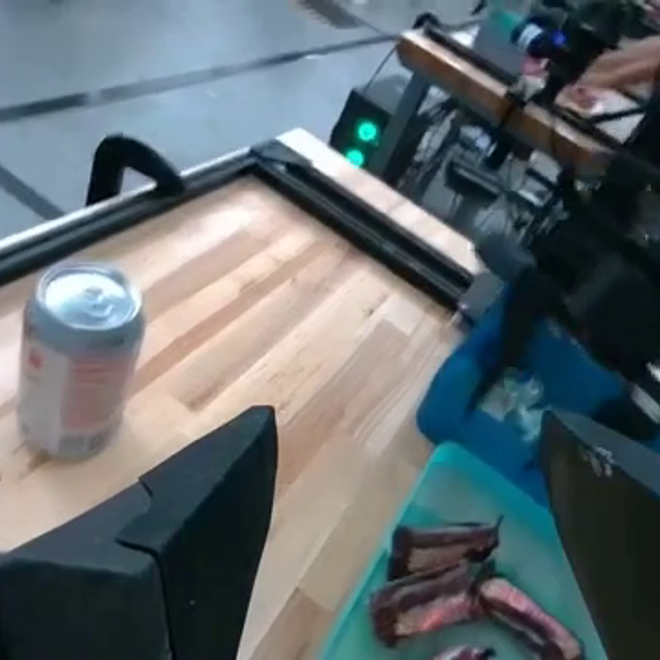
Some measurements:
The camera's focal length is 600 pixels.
Measured left/right from the fingertips, the silver can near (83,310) sits 0.164 m to the left.
The sideways and vertical offset from the gripper's axis to the maroon-brown candy bar near (428,549) is 0.036 m to the right and 0.230 m down.
Along the tool axis, the silver can sits beyond the tool tip by 0.215 m.
The depth at the maroon-brown candy bar near (428,549) is 0.419 m.
